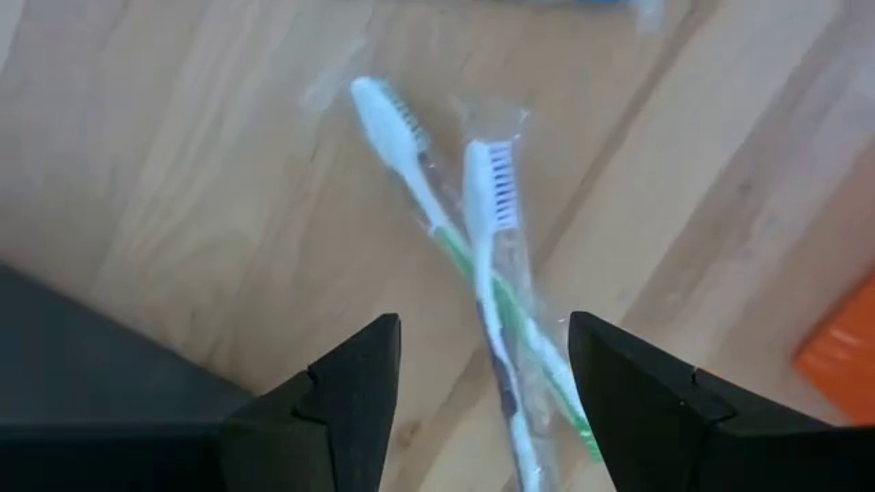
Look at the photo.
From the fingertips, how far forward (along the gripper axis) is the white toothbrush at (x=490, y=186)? About 2in.
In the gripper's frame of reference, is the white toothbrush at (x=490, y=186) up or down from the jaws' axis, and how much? You'd move 1in up.
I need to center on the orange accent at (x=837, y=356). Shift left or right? That's right.
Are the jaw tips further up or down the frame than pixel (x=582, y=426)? The jaw tips are further up in the frame.
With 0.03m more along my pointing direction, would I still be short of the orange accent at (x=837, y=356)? Yes
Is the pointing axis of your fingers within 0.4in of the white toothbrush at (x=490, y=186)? No
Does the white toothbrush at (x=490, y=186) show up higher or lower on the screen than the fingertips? The white toothbrush at (x=490, y=186) is higher in the image.
